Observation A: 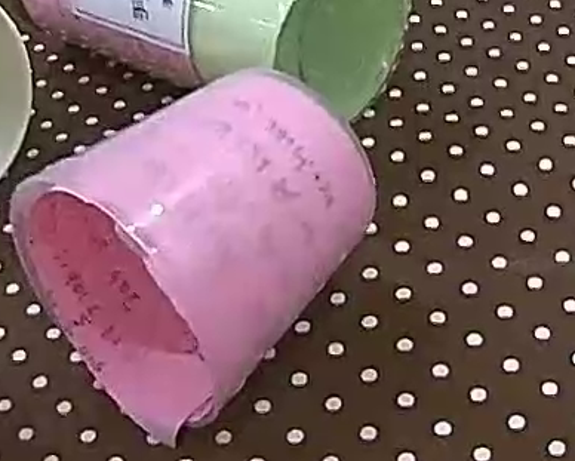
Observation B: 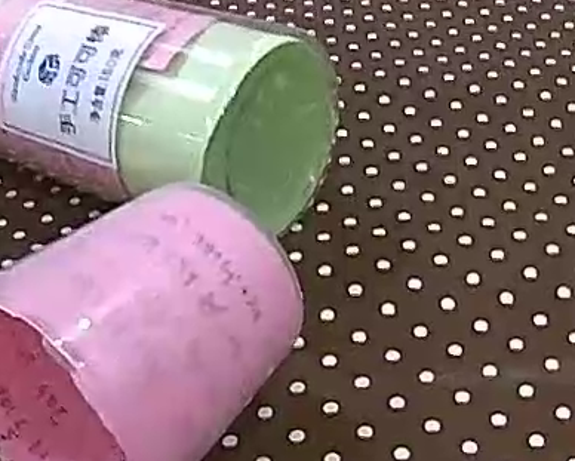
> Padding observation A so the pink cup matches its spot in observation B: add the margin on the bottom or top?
top
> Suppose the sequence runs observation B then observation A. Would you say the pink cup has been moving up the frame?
yes
